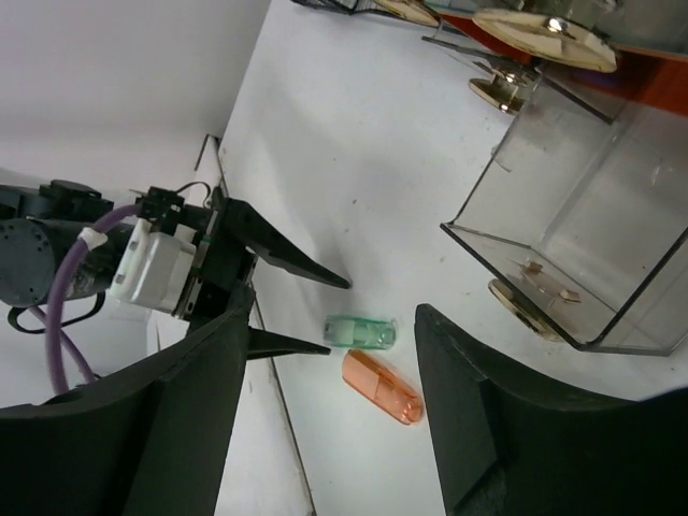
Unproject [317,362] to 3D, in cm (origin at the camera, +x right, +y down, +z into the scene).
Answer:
(-2.6, 9.4, 39.5)

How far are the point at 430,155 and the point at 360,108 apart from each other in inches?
4.94

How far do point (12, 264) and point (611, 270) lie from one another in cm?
33.6

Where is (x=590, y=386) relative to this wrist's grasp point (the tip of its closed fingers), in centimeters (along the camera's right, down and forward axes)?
(11.5, 3.7, 4.0)

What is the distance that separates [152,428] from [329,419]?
0.307 meters

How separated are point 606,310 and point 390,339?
0.149 m

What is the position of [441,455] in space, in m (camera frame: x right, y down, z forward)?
(0.025, 0.051, 0.111)

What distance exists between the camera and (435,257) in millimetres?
286

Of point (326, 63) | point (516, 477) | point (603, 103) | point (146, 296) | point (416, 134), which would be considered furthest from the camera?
point (326, 63)

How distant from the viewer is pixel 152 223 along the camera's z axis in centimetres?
23.7

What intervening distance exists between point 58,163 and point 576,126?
0.988 m

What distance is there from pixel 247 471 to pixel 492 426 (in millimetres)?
491

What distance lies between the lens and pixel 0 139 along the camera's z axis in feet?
2.668

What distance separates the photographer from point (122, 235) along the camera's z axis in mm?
307

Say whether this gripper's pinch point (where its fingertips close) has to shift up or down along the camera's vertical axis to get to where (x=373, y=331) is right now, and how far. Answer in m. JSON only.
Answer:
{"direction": "down", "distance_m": 0.033}

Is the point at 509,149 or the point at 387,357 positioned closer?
the point at 509,149

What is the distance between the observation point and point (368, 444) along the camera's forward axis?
0.315 meters

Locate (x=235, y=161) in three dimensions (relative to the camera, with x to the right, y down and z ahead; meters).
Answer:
(-0.191, -0.173, 0.737)

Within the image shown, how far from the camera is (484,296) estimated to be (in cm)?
24.7

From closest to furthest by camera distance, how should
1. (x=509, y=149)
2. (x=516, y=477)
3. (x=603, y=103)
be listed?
(x=516, y=477), (x=509, y=149), (x=603, y=103)

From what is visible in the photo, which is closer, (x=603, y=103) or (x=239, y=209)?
(x=603, y=103)

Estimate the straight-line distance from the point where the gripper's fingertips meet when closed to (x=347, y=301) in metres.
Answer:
0.220

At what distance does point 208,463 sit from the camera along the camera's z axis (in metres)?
0.106

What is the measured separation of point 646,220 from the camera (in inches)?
7.08

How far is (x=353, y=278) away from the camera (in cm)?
36.7

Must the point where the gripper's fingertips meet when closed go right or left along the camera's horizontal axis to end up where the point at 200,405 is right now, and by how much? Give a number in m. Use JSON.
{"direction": "left", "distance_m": 0.029}

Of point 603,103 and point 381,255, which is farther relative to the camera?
point 381,255
